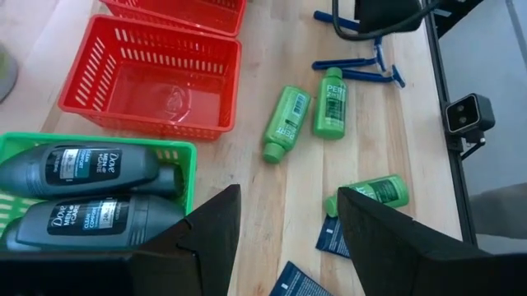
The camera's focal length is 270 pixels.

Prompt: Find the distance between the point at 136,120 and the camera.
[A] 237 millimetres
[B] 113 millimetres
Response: A

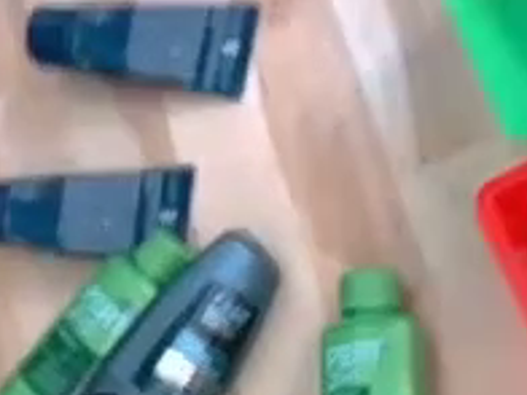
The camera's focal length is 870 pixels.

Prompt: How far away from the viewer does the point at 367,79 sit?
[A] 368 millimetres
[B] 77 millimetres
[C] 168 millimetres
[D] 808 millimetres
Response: A

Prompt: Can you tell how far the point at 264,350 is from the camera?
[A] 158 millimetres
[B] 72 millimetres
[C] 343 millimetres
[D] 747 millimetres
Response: C

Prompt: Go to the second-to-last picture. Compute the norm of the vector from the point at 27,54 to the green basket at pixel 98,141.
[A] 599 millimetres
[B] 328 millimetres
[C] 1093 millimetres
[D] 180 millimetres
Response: D

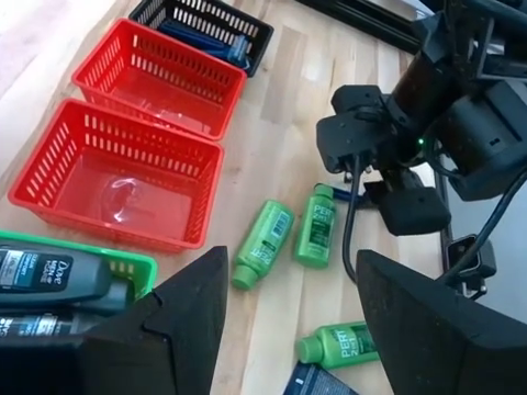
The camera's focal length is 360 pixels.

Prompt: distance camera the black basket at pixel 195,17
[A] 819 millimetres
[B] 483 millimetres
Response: B

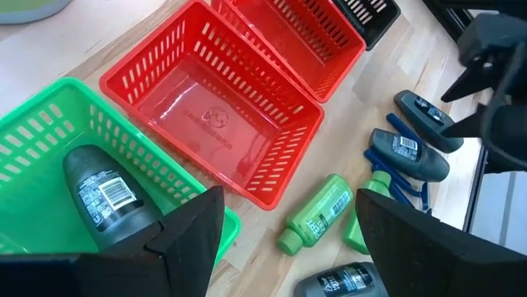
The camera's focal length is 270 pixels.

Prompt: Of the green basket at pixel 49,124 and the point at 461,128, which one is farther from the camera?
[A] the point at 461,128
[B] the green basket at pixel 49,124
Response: A

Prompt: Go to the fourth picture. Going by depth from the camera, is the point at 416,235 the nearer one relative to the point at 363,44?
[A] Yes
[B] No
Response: A

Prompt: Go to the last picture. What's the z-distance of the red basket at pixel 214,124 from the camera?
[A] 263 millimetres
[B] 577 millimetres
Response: A

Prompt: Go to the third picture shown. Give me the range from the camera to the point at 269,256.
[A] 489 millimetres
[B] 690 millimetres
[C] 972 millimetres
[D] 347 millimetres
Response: D

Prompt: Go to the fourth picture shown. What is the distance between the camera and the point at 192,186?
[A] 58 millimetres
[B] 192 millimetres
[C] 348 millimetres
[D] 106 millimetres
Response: B

